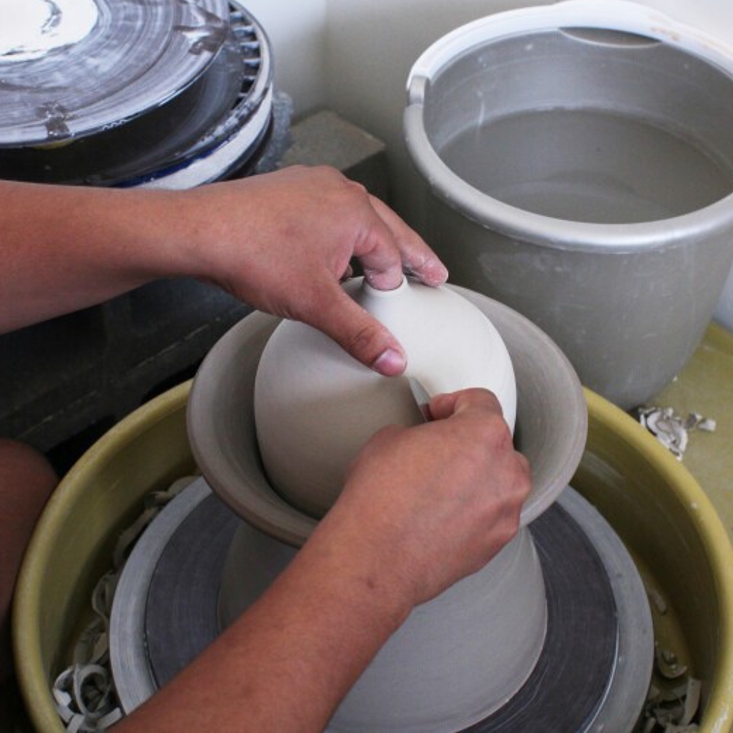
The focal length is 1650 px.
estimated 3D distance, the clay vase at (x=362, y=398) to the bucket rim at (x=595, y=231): 0.25 m
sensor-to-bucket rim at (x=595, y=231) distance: 1.15 m
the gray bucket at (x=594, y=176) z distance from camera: 1.36 m
